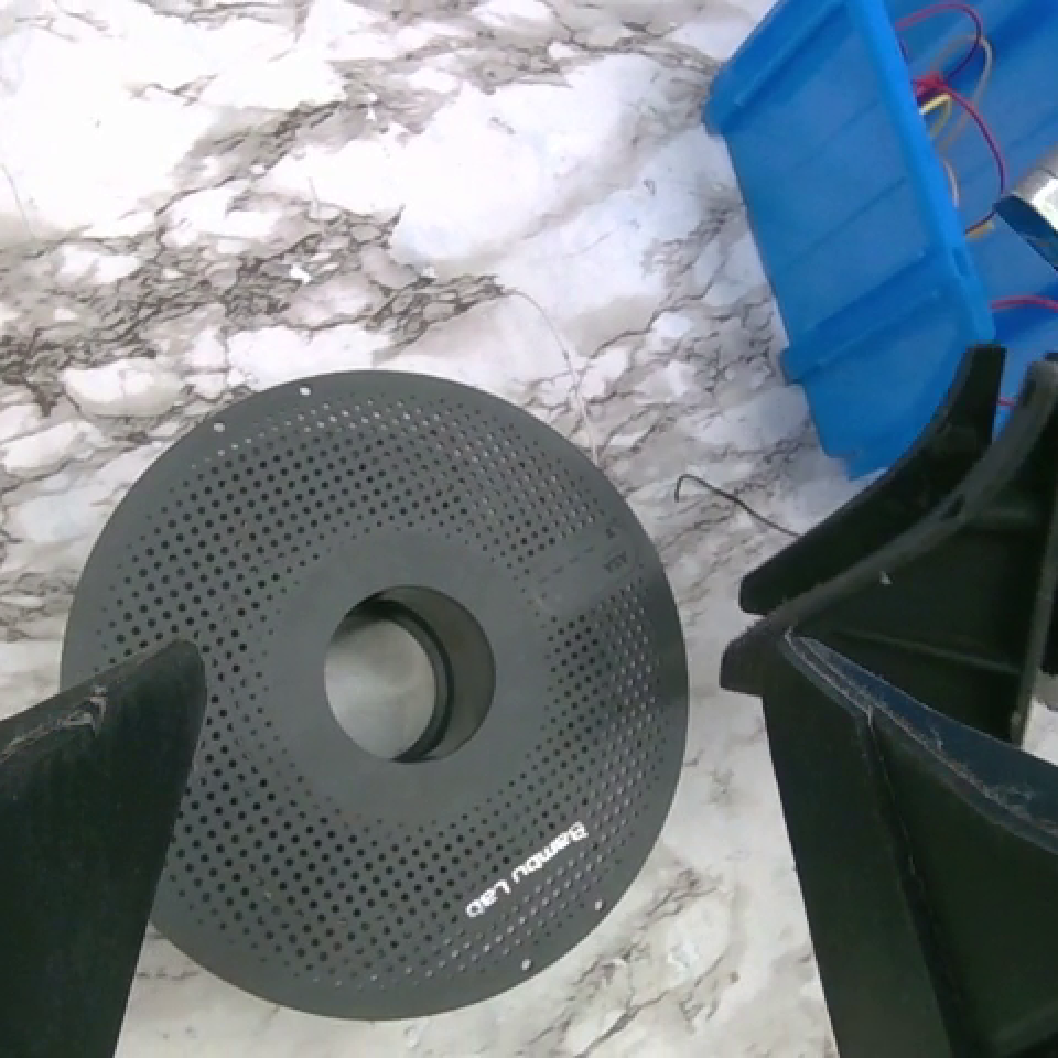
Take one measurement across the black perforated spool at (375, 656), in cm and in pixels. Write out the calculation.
Actual size ≈ 19.6 cm
Opposite edges: (275, 388), (500, 991)
Size in pixels = sqrt((500 - 275)^2 + (991 - 388)^2) = 644 px
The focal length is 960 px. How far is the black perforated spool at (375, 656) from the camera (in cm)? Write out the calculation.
Depth = focal length * actual size / size in pixels = 960 * 19.6 / 644 = 29.2 cm
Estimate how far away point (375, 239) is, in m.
0.400
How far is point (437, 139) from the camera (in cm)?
42.3
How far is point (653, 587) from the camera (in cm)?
33.9
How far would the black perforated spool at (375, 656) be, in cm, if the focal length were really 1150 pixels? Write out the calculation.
Depth = focal length * actual size / size in pixels = 1150 * 19.6 / 644 = 35.0 cm
